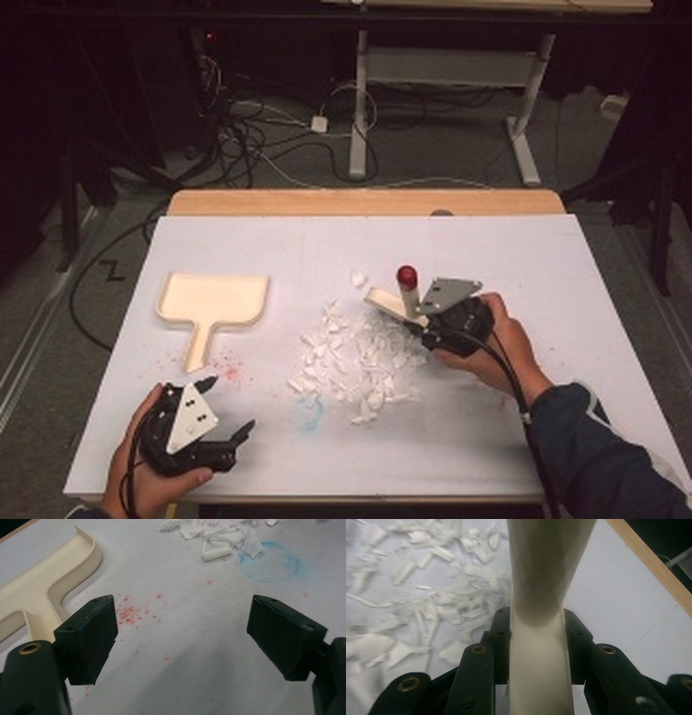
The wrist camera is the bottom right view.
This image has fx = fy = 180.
Please give distance of the point at (399, 575) from the small brush at (542, 620). I need it in cm. ~13.8 centimeters
What's the depth to the point at (570, 594)? I need it in cm. ~20.7 centimeters
Camera distance of the small brush at (542, 620)? I need it in cm. ~9.2 centimeters
